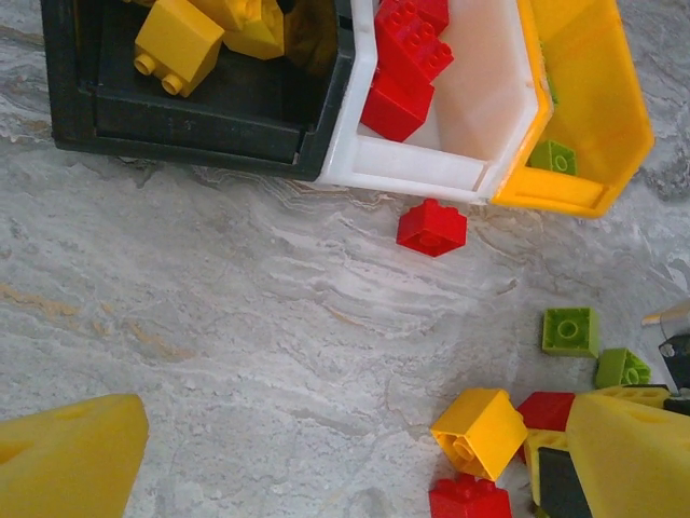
The lone red lego: how far in front of the fingers, along the direction the hand points? I need it in centimetres. Leave out the unit. 16.7
Relative to my fingertips, how far to the side is the lone red lego? I need it in centimetres. 4.5 right
